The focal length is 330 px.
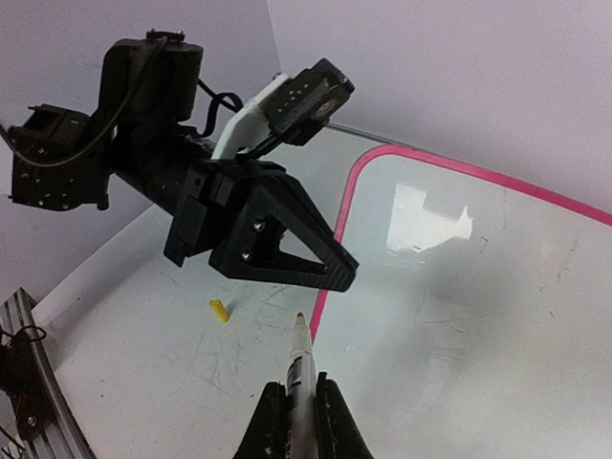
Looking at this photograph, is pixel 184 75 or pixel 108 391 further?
pixel 108 391

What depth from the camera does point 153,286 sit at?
47.1 cm

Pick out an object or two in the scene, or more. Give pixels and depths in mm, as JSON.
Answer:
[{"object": "slim pale marker", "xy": [297, 368], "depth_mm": 100}]

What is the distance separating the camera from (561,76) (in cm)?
35.1

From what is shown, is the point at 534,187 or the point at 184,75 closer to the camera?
the point at 534,187

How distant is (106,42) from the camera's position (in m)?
0.447

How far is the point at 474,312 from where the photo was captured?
15.6 cm

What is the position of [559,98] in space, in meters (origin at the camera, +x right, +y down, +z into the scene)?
(0.409, -0.207, 0.375)

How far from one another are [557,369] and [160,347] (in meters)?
0.424

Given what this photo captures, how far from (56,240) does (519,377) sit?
689mm

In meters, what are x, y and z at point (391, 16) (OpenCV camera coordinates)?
(0.168, -0.388, 0.496)

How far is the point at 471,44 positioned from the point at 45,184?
1.944 feet

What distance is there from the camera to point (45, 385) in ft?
1.134

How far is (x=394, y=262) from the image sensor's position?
178 millimetres

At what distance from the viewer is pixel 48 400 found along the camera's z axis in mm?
328

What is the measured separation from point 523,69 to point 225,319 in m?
0.580

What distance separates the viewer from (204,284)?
0.457 m

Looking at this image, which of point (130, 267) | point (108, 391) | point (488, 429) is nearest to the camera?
point (488, 429)
